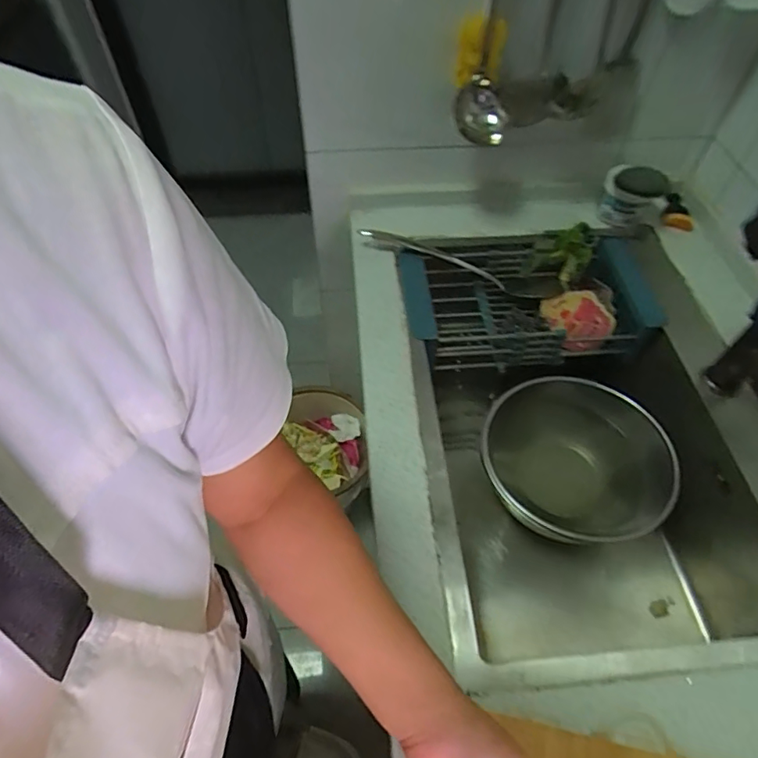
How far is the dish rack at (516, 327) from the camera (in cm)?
81.5
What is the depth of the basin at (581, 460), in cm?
73.7
